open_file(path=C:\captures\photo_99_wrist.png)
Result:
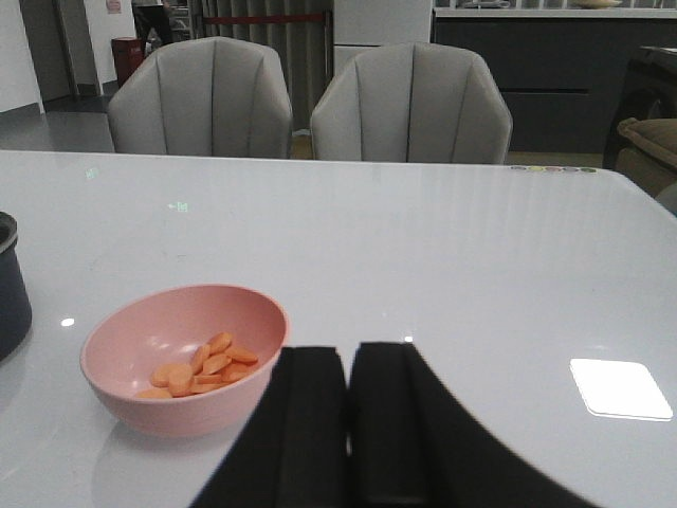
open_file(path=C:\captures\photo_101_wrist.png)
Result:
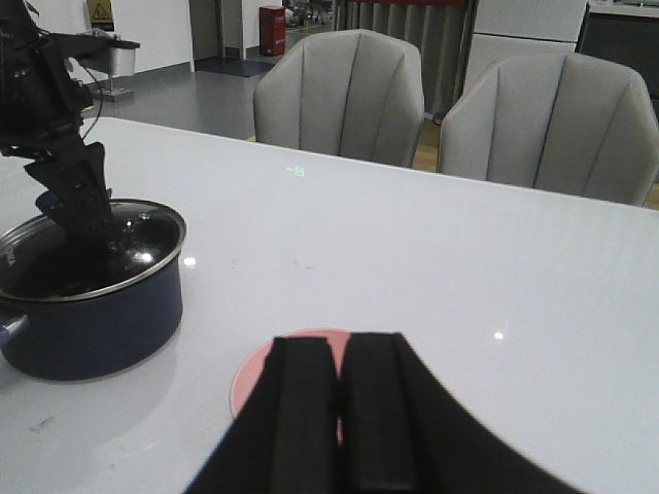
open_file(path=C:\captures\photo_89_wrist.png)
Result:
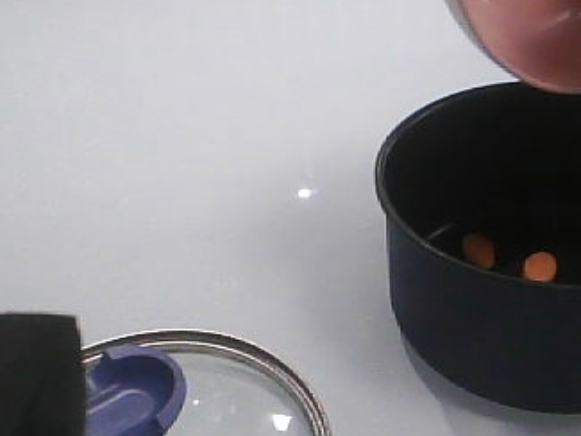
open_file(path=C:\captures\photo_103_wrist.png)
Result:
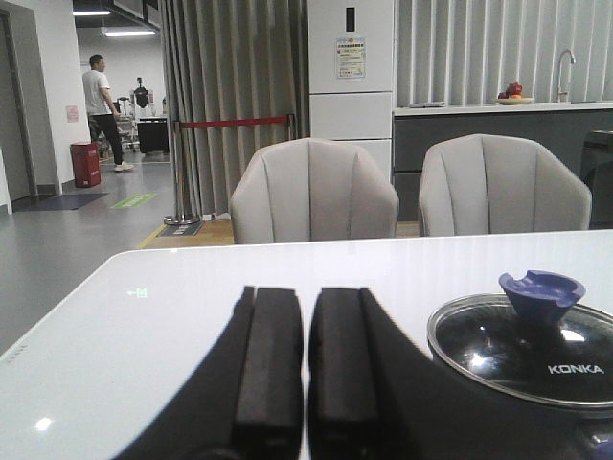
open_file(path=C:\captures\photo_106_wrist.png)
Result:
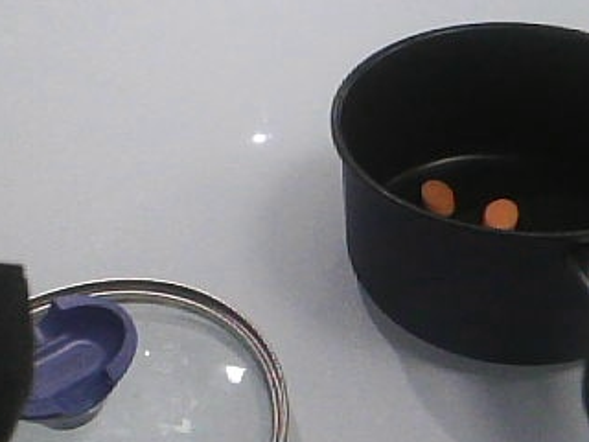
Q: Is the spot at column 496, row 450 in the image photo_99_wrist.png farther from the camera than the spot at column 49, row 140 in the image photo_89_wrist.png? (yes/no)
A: no
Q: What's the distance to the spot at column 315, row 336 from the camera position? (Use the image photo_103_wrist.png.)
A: 0.098 metres
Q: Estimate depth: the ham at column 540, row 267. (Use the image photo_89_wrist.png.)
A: 0.484 metres
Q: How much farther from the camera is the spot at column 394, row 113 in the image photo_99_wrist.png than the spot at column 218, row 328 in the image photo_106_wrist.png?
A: 0.734 metres
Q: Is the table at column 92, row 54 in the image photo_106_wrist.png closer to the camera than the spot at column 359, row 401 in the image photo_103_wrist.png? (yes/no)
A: no
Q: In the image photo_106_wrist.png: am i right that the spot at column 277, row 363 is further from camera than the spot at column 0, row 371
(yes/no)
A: yes
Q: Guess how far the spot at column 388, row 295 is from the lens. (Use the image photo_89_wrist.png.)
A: 0.482 metres
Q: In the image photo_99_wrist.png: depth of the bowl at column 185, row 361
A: 0.393 metres
